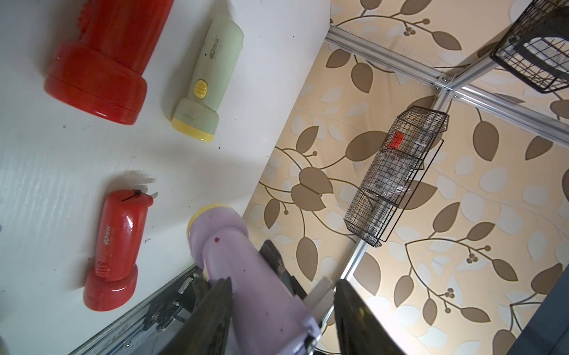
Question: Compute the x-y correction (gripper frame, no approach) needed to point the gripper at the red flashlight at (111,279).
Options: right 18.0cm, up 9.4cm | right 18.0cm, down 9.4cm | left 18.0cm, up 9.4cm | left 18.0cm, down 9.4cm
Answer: left 18.0cm, down 9.4cm

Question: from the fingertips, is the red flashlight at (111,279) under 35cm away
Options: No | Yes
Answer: Yes

